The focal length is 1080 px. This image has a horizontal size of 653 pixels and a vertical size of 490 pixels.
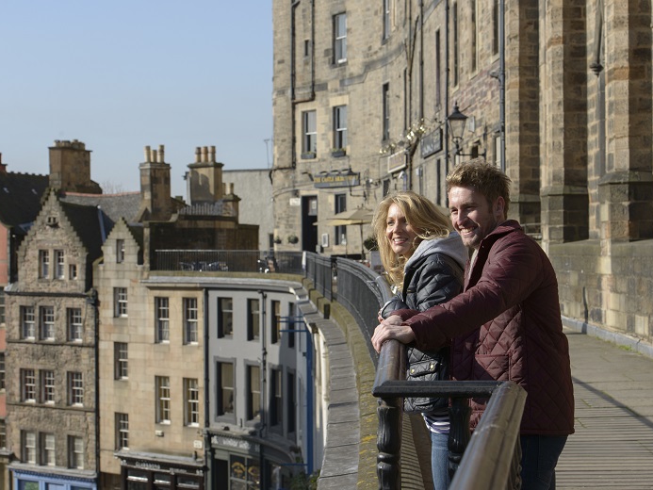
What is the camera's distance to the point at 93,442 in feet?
139

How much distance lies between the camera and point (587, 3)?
16.5 metres

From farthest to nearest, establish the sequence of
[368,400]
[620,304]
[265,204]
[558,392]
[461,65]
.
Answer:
[265,204]
[461,65]
[620,304]
[368,400]
[558,392]

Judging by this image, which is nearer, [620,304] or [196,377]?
[620,304]

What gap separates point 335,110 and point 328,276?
22783 millimetres

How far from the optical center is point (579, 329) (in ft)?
51.9

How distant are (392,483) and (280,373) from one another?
3201 centimetres

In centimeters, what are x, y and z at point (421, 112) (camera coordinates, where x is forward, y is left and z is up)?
(3159, -279, 388)

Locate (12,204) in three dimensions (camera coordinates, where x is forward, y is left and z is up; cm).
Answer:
(4873, 1418, 181)

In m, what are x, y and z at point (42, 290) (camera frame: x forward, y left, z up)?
(44.69, 11.76, -1.89)

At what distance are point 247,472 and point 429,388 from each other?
33871mm

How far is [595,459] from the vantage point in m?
6.88

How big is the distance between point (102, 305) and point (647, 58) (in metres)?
32.7

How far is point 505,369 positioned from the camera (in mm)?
3621

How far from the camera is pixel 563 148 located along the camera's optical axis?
1741 cm

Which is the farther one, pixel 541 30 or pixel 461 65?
pixel 461 65

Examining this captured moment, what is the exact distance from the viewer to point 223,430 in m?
37.5

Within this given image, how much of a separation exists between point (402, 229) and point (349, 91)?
120ft

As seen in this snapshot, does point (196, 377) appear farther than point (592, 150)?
Yes

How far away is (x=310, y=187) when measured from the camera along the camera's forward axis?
137 ft

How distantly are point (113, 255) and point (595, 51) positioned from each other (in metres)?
30.6

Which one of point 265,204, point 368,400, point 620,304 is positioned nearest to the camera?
point 368,400

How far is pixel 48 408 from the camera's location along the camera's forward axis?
43.5 metres
